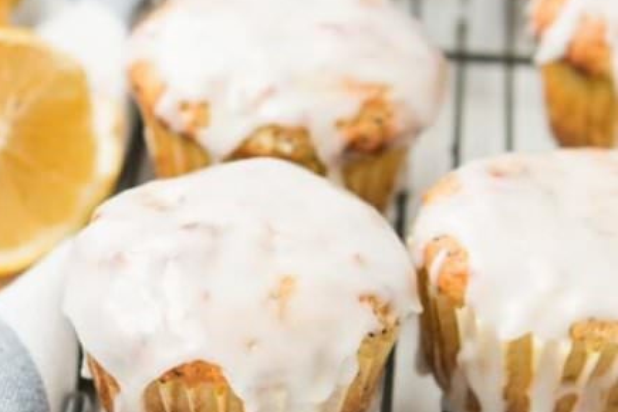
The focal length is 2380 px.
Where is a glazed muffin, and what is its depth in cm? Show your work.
Pixel: (237, 318)
Edges: (78, 333), (416, 304)
Apparent size = sqrt((416 - 78)^2 + (333 - 304)^2) = 339 px
Physical size ≈ 7.2 cm
Distance from the camera = focal length * physical size / apparent size = 2380 * 7.2 / 339 = 50.5 cm
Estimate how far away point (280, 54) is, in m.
0.583
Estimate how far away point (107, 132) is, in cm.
61.2
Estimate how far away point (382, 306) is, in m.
0.505
